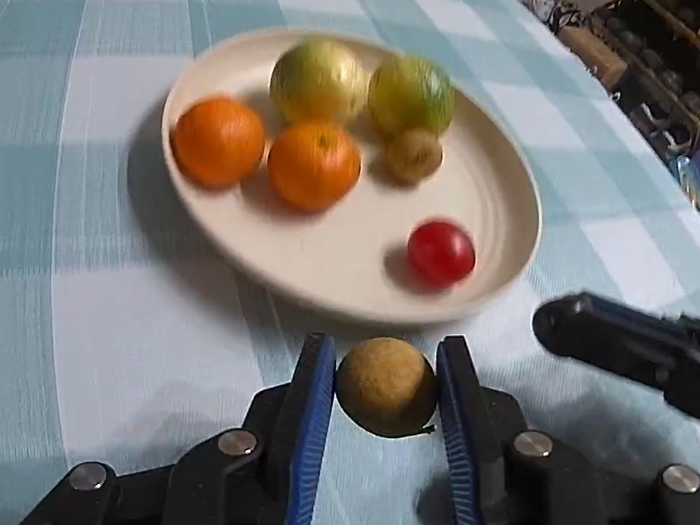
Query: Trimming the image upward from its lower edge, which of the small brown fruit at (387, 390) or the red tomato at (441, 255) is the last to be trimmed off? Format: JSON
Result: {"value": "the red tomato"}
Query: With two side-by-side cameras at this spot, which would have the bigger pixel offset between views: the small brown fruit at (387, 390) or the red tomato at (441, 255)? Format: JSON
Result: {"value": "the small brown fruit"}
